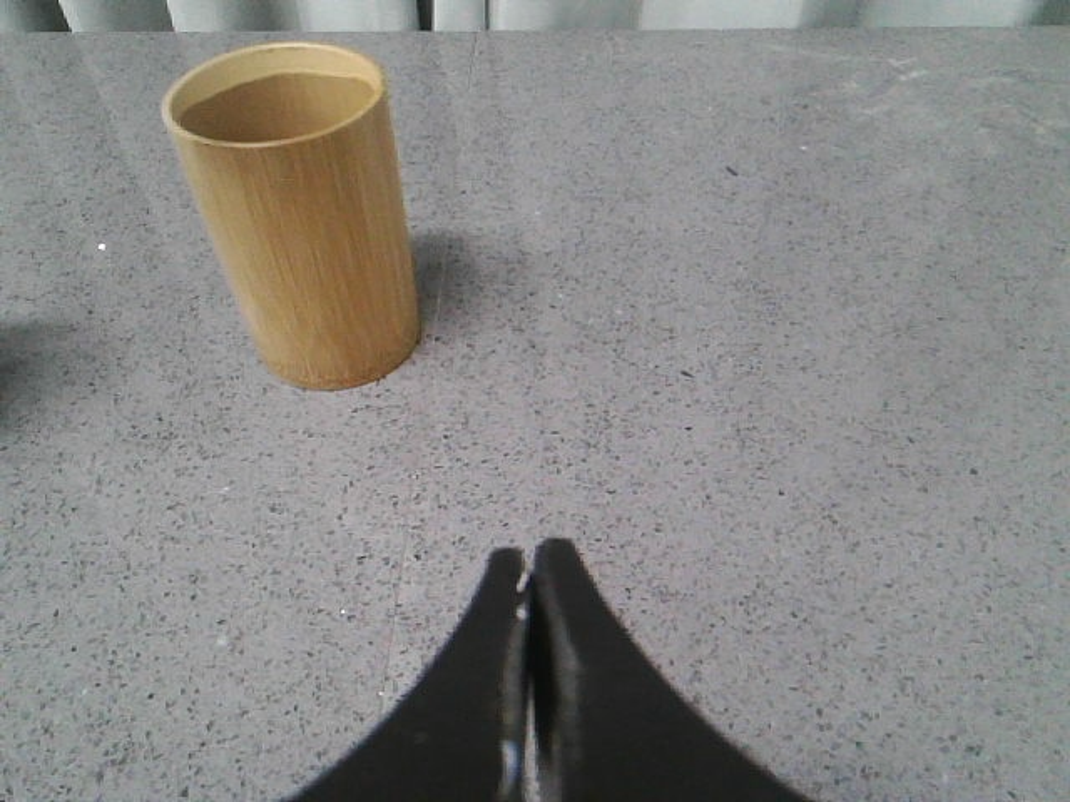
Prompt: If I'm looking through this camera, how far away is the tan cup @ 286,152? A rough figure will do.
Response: Depth: 288 millimetres.

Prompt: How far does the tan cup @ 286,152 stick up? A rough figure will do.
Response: It stands 131 millimetres high.

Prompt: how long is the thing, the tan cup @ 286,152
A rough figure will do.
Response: Roughly 147 millimetres.

